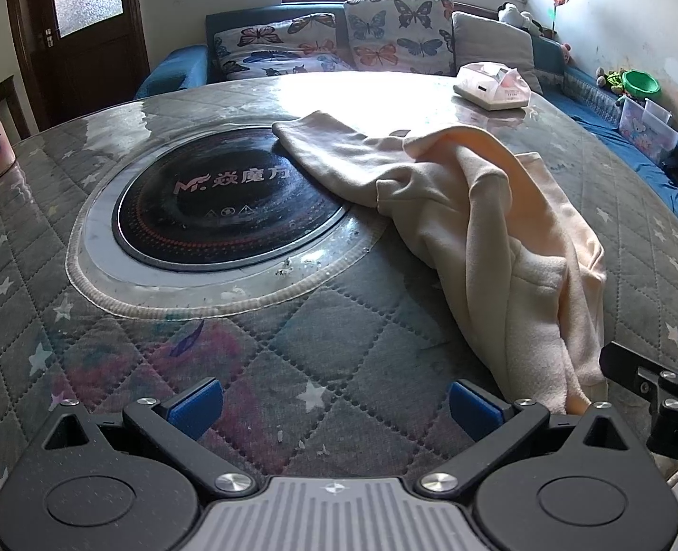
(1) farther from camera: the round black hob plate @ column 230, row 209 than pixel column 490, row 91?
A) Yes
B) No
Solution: B
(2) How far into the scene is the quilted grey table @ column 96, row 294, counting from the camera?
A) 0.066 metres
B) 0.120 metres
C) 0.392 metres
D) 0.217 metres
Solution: D
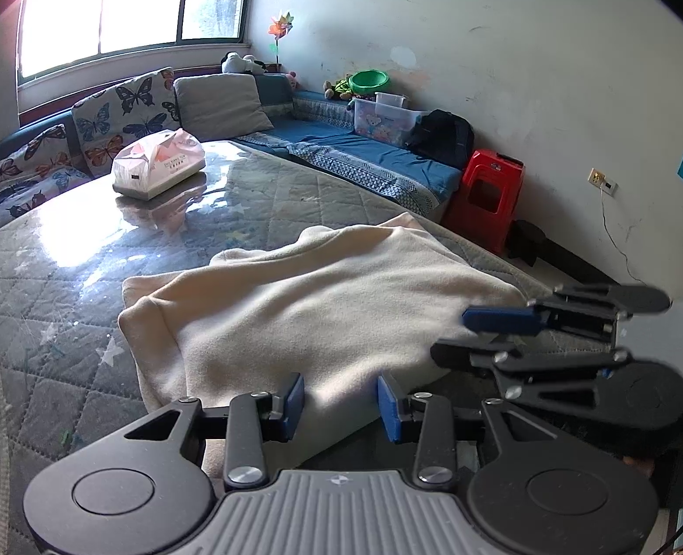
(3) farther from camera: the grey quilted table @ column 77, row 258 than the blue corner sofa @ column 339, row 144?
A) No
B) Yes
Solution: A
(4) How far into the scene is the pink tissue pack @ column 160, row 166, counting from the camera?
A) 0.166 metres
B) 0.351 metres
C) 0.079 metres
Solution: B
